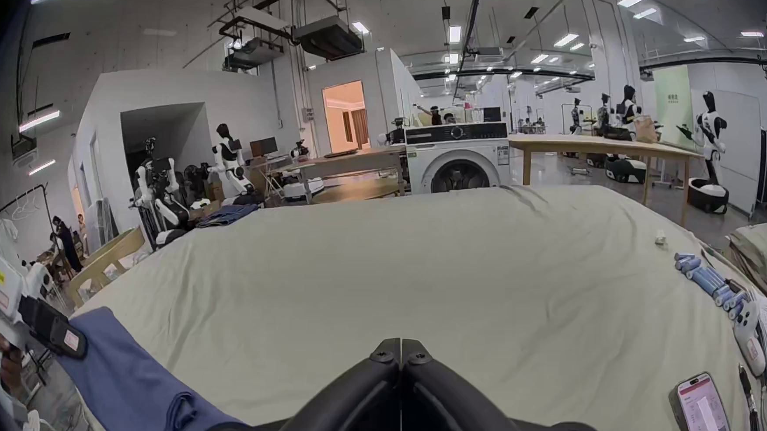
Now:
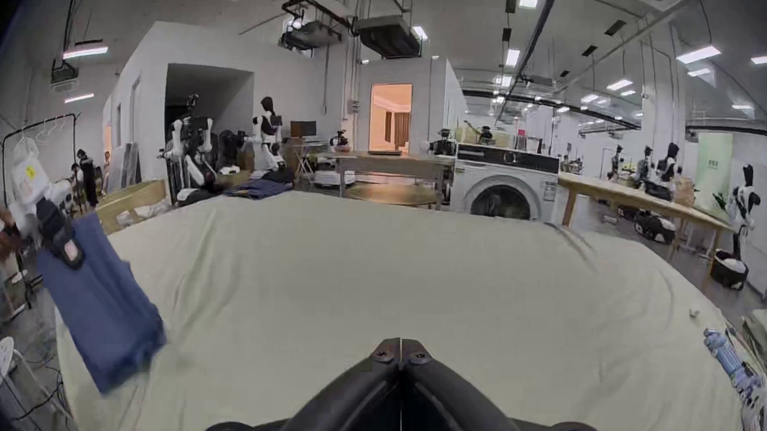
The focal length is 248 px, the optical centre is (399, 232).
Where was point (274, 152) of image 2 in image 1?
[240, 176]
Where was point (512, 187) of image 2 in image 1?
[466, 160]
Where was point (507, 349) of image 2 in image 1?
[451, 306]
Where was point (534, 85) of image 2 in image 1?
[482, 57]
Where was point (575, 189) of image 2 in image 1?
[530, 149]
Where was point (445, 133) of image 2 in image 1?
[399, 121]
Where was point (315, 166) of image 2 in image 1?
[281, 181]
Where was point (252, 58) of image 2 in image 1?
[200, 89]
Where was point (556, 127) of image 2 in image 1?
[513, 93]
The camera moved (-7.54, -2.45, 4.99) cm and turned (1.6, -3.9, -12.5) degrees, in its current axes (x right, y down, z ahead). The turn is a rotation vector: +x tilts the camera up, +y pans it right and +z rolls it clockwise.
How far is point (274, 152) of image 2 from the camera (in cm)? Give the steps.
Match in image 1: (240, 176)
Lens distortion: too large to triangulate
Depth by eye ≈ 346.8 cm
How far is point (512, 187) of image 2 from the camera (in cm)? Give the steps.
Match in image 1: (466, 160)
Lens distortion: too large to triangulate
Depth by eye ≈ 124.6 cm
